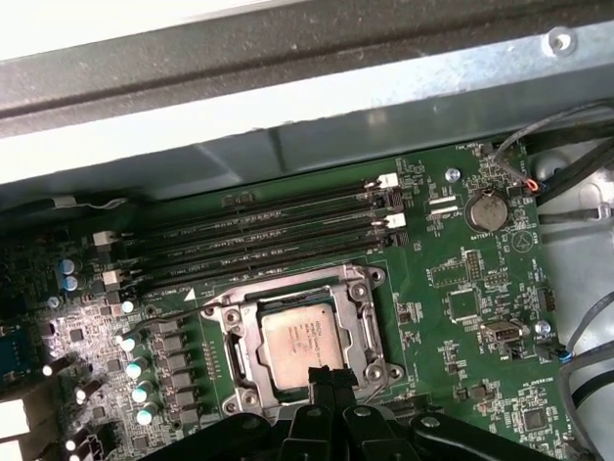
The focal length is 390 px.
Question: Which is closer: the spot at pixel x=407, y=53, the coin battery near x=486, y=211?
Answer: The spot at pixel x=407, y=53 is in front.

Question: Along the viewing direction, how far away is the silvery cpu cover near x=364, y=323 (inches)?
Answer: 8.2 inches from the camera.

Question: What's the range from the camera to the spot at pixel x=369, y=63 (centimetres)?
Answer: Estimated at 6.3 centimetres.

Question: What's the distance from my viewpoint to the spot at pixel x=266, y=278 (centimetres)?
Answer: Somewhere near 21.1 centimetres.

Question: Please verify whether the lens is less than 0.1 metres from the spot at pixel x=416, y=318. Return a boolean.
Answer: false

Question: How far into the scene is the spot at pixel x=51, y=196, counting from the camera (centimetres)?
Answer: Its depth is about 16.1 centimetres.

